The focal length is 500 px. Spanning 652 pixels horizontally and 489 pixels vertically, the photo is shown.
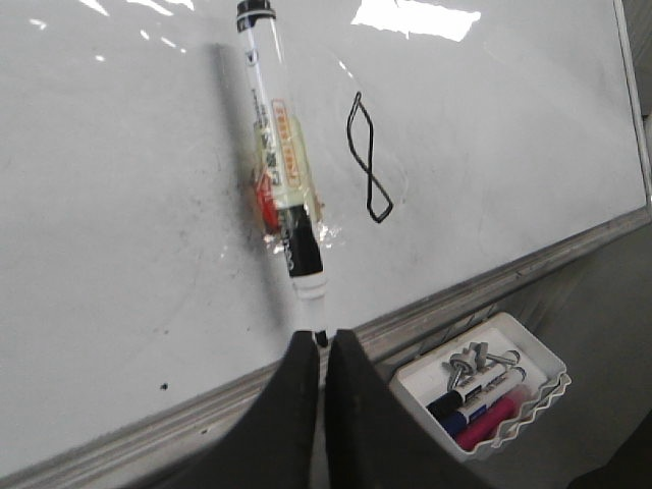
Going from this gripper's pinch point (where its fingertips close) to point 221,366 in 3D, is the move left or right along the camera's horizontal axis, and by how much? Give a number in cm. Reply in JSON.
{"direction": "left", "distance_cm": 3.8}

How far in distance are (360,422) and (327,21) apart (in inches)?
7.87

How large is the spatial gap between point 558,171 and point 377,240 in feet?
0.770

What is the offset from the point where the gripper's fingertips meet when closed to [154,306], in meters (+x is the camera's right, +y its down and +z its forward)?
(-0.057, -0.006, 0.053)

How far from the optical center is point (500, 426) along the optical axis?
433mm

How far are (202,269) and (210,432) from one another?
0.058 meters

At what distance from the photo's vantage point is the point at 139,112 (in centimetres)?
17.0

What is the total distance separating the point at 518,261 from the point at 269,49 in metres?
0.244

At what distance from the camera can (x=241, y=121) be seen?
19.6 centimetres

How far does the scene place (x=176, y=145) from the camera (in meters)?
0.178

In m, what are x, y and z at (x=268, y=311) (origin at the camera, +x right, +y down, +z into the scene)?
(-0.023, 0.034, 0.198)

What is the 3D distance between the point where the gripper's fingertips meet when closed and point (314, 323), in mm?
93

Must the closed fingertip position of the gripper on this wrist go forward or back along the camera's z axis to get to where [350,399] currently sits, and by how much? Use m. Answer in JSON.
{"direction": "back", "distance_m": 0.033}

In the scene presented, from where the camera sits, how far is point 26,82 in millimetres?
149

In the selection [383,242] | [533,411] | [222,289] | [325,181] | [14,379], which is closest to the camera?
[14,379]

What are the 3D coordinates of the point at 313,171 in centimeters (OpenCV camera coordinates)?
(-0.6, -2.3, 22.1)

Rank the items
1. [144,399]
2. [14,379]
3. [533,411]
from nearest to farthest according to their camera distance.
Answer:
1. [14,379]
2. [144,399]
3. [533,411]

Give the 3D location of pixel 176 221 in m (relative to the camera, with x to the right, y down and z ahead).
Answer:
(-0.052, -0.001, 0.176)

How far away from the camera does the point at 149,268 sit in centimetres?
16.9

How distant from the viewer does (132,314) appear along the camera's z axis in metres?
0.164

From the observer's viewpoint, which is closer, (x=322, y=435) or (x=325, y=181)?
(x=322, y=435)

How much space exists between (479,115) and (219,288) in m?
0.225

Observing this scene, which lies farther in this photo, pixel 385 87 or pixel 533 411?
pixel 533 411

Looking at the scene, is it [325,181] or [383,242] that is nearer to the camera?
[325,181]

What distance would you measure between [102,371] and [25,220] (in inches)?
2.01

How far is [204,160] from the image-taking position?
184mm

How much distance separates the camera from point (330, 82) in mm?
234
